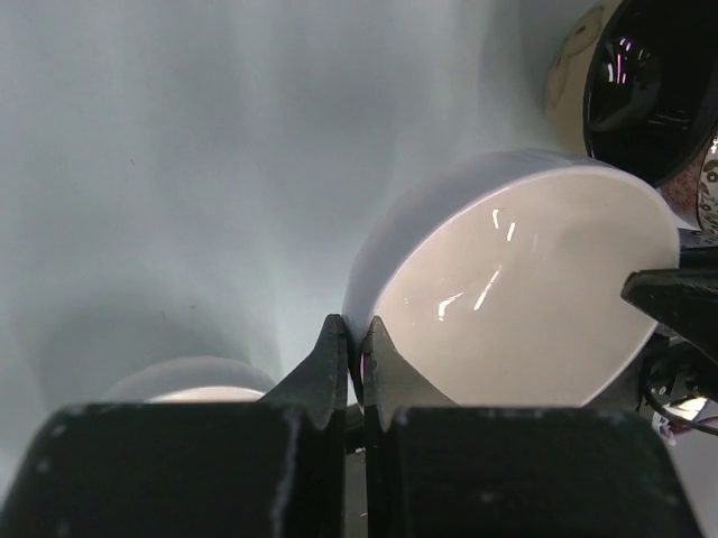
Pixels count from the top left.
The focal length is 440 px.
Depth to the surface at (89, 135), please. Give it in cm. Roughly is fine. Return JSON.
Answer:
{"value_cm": 18}
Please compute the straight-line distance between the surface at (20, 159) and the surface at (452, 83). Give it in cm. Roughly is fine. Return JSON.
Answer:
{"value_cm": 21}
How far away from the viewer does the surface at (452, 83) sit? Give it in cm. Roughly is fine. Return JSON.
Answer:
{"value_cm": 24}
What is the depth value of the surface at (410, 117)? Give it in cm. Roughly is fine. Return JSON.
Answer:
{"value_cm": 24}
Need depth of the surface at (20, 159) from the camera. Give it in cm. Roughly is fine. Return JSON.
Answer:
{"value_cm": 18}
